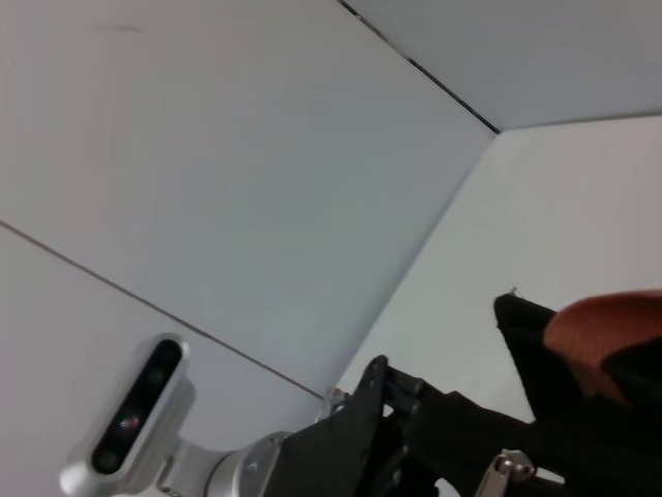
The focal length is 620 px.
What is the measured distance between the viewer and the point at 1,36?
636 millimetres

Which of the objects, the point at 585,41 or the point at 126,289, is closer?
the point at 585,41

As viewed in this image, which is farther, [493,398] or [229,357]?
[229,357]

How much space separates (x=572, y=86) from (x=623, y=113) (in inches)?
2.11

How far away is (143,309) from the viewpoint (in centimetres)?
72.7

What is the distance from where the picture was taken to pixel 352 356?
32.33 inches

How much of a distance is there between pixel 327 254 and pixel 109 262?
25.7cm

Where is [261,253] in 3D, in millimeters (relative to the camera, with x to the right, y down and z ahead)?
(-93, 4, 761)

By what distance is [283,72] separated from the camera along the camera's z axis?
73.1cm

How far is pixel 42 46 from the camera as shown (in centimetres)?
64.9

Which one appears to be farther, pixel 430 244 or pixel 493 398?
pixel 430 244

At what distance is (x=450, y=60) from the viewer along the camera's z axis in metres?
0.72

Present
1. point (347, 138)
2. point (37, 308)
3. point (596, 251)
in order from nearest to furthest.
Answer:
point (596, 251), point (37, 308), point (347, 138)

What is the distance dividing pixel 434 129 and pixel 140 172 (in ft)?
1.20

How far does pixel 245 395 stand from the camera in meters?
0.79

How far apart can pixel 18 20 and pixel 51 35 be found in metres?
0.03

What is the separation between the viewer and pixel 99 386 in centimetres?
72.8

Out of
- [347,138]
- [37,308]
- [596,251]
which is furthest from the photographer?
[347,138]

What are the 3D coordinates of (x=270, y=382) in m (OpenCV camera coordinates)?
(-0.085, 0.168, 0.793)

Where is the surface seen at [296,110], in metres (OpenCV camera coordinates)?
(-0.049, -0.166, 0.744)

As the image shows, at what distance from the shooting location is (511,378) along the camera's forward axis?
524 millimetres

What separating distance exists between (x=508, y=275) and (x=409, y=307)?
0.517ft

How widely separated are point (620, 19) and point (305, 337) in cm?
49.6
